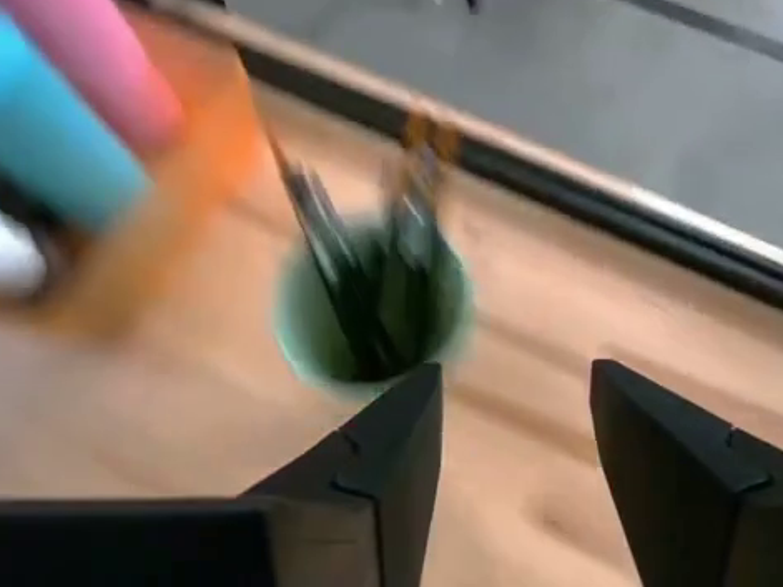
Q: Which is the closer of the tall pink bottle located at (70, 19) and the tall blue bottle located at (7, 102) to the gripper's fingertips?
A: the tall blue bottle
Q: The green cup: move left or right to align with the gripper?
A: right
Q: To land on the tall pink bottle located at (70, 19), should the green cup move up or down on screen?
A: up
